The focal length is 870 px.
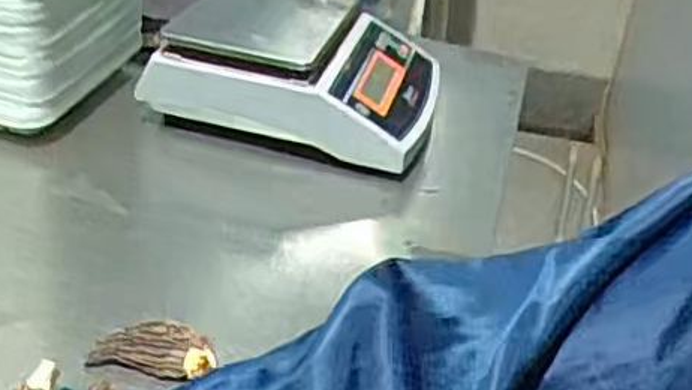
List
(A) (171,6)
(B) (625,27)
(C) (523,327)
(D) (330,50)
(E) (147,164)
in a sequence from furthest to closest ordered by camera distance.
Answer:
(B) (625,27), (A) (171,6), (D) (330,50), (E) (147,164), (C) (523,327)

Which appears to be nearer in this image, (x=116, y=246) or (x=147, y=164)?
(x=116, y=246)

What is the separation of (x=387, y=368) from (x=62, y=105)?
539 mm

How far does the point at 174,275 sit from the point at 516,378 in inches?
16.33

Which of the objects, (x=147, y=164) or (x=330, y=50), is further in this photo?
(x=330, y=50)

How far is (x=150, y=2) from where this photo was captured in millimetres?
1030

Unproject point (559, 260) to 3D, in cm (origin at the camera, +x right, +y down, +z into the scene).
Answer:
(6.0, 1.8, 24.9)

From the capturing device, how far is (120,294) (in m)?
0.605

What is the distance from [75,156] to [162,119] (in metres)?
0.104

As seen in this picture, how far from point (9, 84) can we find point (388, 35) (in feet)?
1.187

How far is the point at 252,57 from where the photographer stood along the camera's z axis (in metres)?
0.719

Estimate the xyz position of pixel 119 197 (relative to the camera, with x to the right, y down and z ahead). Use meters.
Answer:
(-0.179, 0.002, 0.682)

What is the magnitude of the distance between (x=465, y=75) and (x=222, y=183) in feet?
1.036

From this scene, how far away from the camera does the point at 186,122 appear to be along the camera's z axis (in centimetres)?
78.3

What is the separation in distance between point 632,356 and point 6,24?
585 mm

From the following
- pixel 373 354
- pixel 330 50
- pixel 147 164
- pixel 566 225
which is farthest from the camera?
pixel 566 225

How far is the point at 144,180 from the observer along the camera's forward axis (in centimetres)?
70.7

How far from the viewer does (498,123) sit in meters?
0.876

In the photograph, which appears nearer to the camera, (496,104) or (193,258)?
(193,258)

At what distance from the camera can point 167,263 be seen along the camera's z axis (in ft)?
2.062

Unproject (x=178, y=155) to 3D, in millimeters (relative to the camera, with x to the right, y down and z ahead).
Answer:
(-143, -34, 740)

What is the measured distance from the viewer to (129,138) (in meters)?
0.725

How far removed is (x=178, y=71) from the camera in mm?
743
